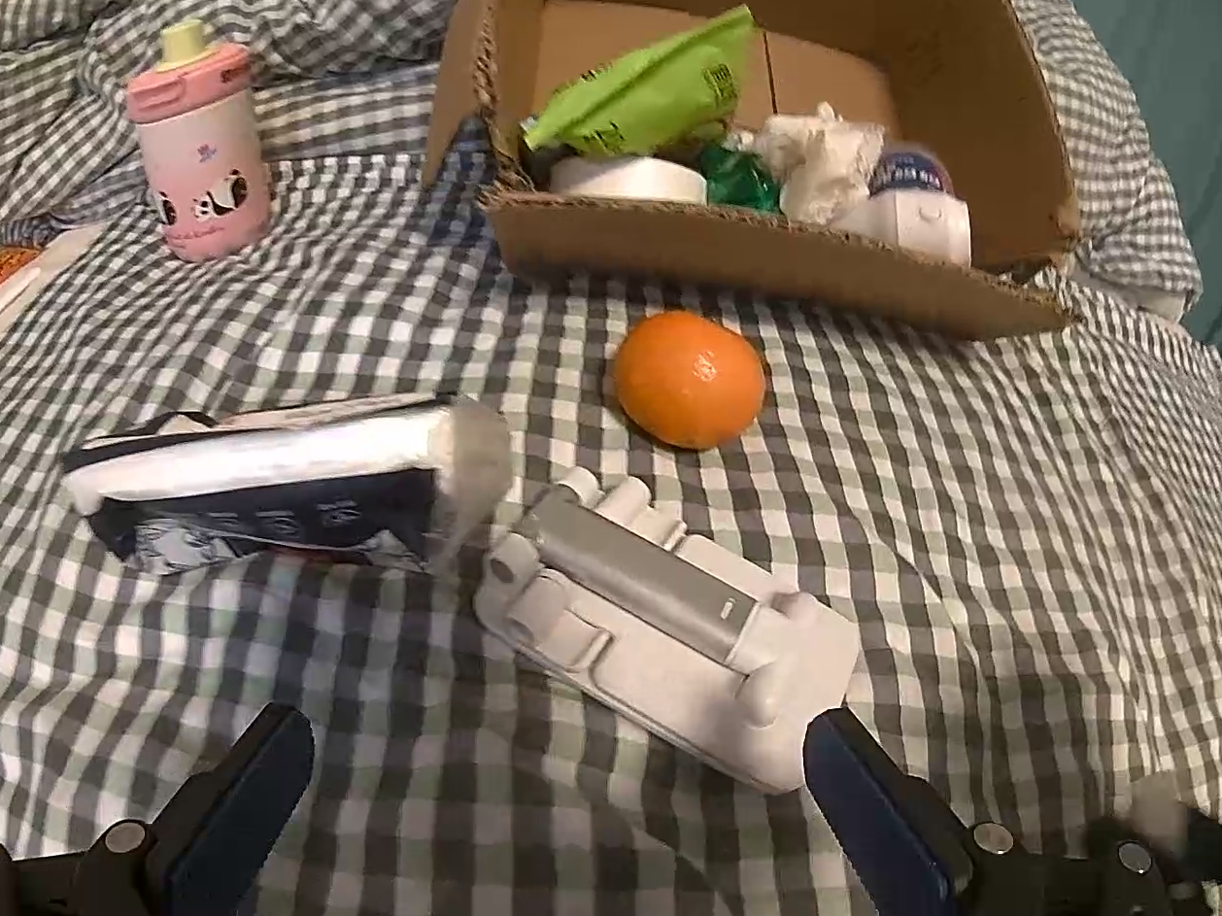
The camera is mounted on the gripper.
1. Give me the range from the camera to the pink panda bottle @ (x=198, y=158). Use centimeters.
25.4 cm
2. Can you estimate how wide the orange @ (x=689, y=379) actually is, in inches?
2.1 in
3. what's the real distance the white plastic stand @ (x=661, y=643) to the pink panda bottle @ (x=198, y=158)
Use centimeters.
36.4 cm
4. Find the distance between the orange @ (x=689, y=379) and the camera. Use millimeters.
189 mm
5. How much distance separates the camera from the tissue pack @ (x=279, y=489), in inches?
5.1 in
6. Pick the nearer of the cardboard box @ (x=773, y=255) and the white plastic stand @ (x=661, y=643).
the white plastic stand
